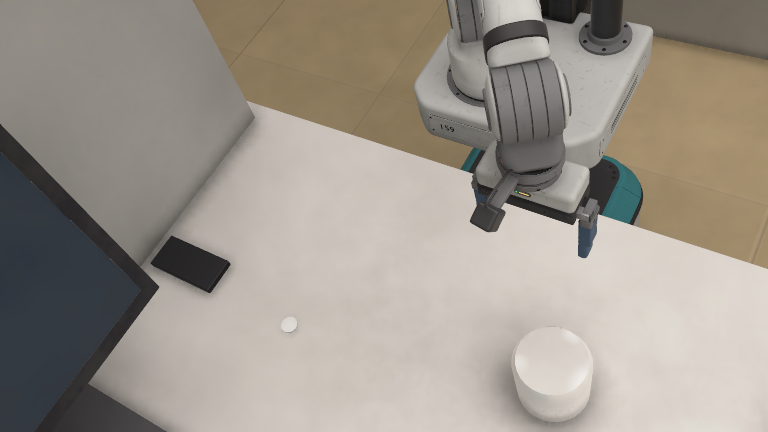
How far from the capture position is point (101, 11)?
101.9cm

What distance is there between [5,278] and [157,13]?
48.9 cm

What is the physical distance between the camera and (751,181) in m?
1.960

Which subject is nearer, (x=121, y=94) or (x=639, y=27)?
(x=121, y=94)

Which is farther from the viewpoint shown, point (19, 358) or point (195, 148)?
point (195, 148)

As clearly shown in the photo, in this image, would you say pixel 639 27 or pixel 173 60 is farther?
pixel 639 27

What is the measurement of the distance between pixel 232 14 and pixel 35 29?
6.391 ft

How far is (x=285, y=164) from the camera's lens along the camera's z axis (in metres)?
1.307

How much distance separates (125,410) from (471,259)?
56.2cm

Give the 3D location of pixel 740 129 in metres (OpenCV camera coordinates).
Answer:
(0.995, -0.242, 2.056)

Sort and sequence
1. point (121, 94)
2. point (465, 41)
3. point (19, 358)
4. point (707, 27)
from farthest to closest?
point (707, 27)
point (465, 41)
point (121, 94)
point (19, 358)

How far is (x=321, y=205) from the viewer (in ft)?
4.069

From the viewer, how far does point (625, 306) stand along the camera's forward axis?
1.030m

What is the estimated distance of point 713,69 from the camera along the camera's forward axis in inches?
86.22

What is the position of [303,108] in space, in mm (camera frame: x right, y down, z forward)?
(-269, -359, 2458)

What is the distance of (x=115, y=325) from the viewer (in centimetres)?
96.5

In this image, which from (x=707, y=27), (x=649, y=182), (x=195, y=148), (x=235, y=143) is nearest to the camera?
(x=195, y=148)

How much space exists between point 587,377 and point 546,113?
388 millimetres

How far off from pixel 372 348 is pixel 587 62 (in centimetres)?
61.5

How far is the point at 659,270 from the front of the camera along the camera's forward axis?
1.049 metres

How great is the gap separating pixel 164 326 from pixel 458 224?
1.623 ft

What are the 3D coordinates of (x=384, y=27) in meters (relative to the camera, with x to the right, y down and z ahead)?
(0.002, -0.664, 2.593)

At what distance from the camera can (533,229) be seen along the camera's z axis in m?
1.129
